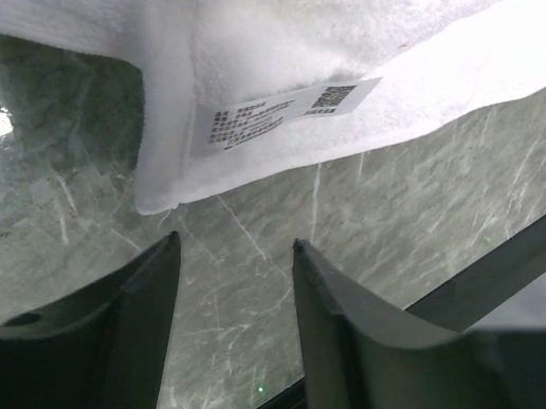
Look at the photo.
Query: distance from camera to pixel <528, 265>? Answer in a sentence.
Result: The depth at pixel <528, 265> is 45.9 cm.
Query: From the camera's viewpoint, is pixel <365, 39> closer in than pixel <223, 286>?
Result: yes
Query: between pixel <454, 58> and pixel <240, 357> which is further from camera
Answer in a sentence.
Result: Between pixel <454, 58> and pixel <240, 357>, the object deeper in the scene is pixel <240, 357>.
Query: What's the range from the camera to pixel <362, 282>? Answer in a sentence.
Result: Pixel <362, 282> is at a depth of 32.1 cm.
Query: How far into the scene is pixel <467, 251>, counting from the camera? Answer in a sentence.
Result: Seen from the camera, pixel <467, 251> lies at a depth of 37.9 cm.
